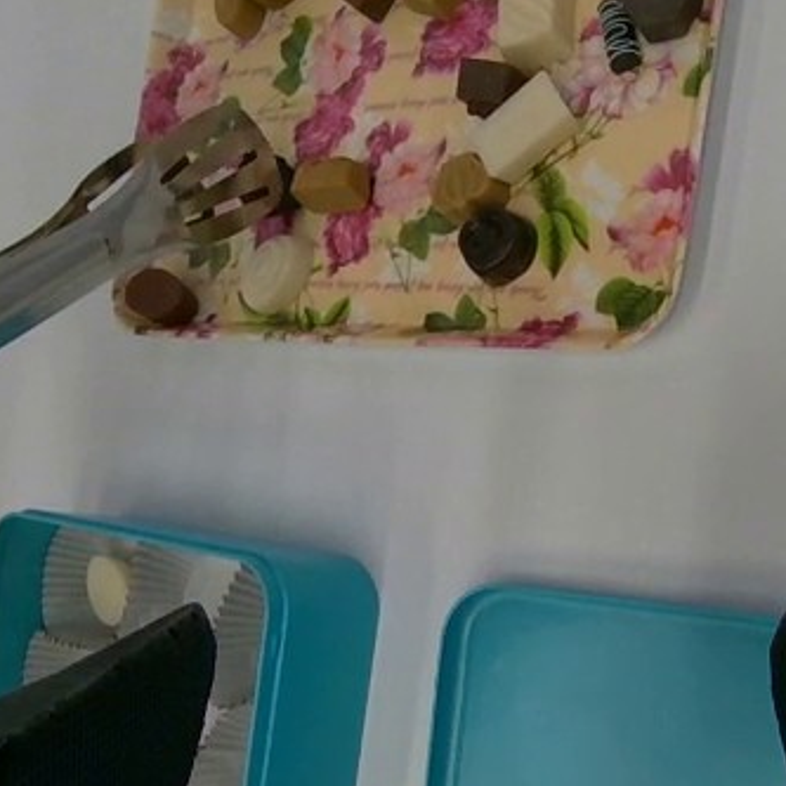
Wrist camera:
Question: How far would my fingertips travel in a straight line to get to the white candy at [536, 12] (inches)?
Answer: 10.6 in

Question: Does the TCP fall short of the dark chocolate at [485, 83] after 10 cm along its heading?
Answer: yes

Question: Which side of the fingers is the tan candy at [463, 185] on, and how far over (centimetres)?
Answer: left: 1.4 cm

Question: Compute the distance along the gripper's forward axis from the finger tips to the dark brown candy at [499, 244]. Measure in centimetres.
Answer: 20.8 cm

